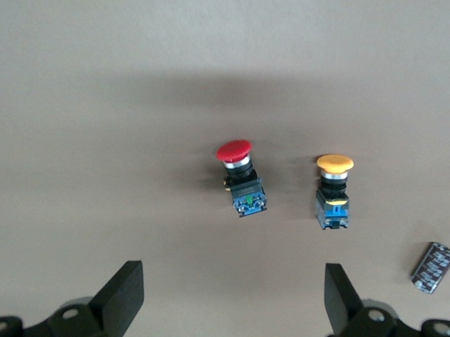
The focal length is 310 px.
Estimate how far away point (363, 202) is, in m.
0.38
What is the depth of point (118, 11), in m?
0.29
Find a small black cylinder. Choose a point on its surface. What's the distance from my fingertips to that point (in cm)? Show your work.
Where the fingertips would meet: pixel (237, 270), depth ≈ 16.4 cm
Small black cylinder: pixel (433, 266), depth ≈ 39.6 cm
Ahead = object depth - fingertip depth = 39.6 - 16.4 = 23.2 cm
Right of the fingertips ≈ 23.8 cm
Down from the fingertips ≈ 8.0 cm
Total distance = sqrt(ahead^2 + right^2 + down^2) = sqrt(23.2^2 + 23.8^2 + 8.0^2) = 34.2 cm
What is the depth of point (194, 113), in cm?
32.9
